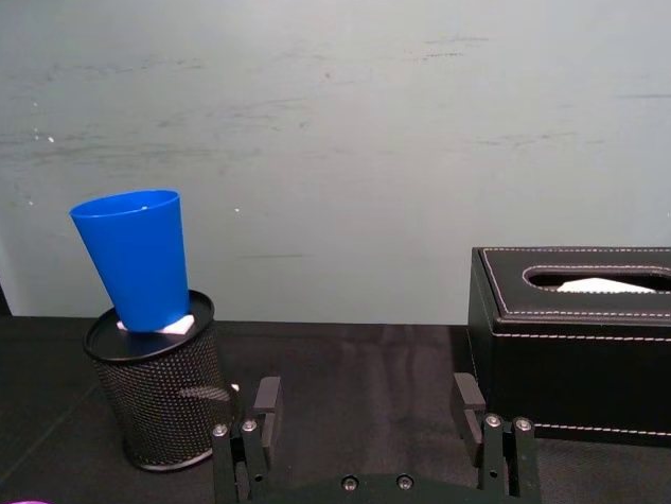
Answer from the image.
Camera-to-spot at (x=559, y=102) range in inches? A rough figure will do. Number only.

24

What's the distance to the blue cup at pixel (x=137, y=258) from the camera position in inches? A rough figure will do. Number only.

9

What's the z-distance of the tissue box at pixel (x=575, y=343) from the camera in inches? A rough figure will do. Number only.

10

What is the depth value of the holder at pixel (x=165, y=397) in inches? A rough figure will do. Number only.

10

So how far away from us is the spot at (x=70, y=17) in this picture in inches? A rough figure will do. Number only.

25

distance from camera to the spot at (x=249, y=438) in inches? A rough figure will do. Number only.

5

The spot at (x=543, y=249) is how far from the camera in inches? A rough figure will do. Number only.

14

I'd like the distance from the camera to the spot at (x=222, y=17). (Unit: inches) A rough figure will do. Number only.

24

